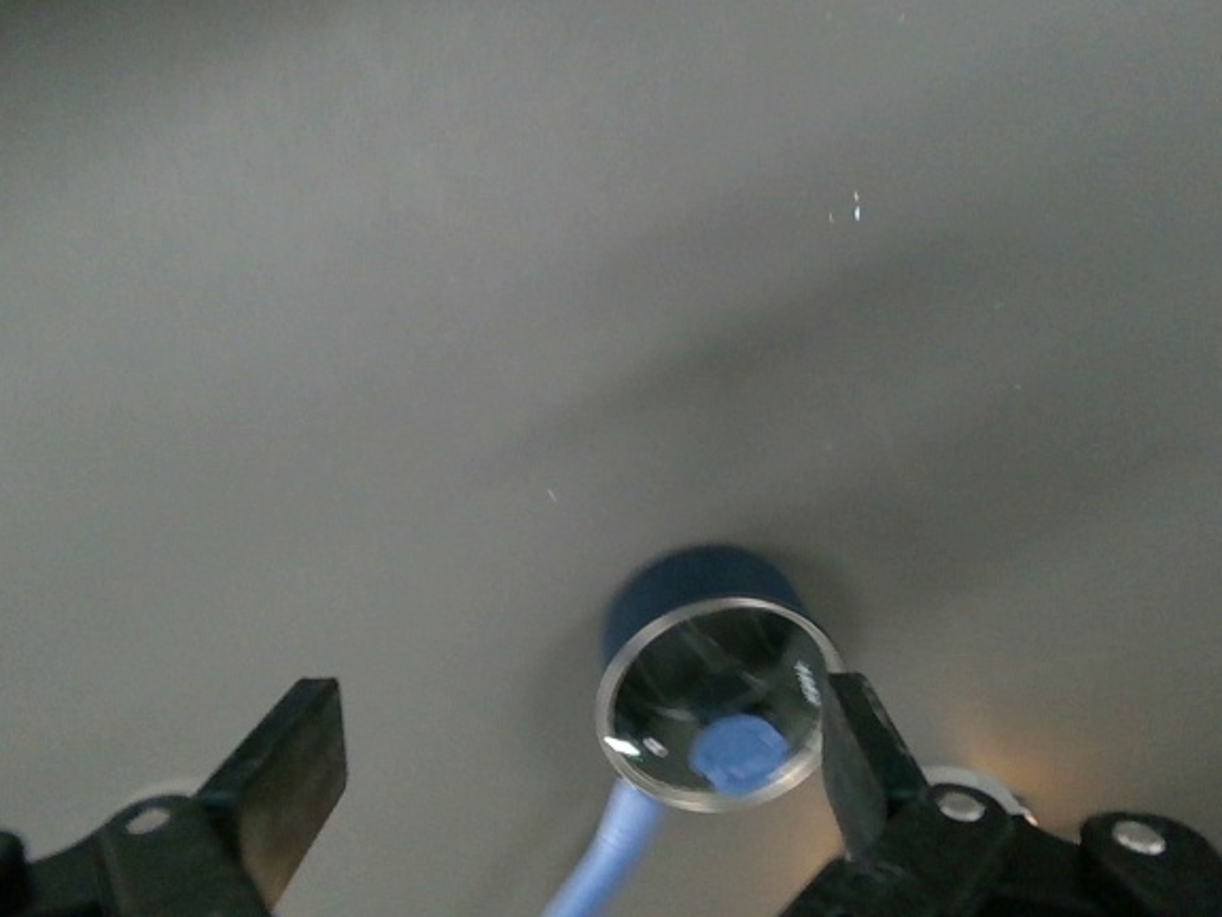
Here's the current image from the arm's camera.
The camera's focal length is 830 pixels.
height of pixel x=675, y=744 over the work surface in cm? 8.3 centimetres.
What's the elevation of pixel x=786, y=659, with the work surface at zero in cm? 5.6 centimetres.
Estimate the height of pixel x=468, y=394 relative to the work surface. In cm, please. 0.0 centimetres.
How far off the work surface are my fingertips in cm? 41.1 centimetres.
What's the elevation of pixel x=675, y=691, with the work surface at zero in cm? 4.6 centimetres.
